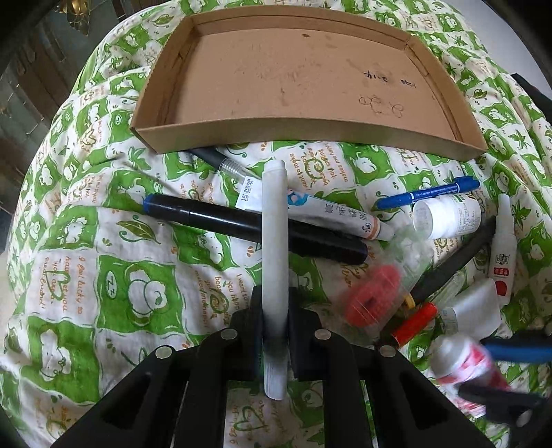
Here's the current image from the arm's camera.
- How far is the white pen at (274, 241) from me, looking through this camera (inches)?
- 3.6 in
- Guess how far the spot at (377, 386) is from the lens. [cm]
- 5.1 cm
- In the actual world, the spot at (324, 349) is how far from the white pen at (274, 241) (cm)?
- 5.0 cm
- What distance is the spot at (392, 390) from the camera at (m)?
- 0.044 m
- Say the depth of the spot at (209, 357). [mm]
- 59 mm
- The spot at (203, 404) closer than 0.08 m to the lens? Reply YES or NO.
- YES
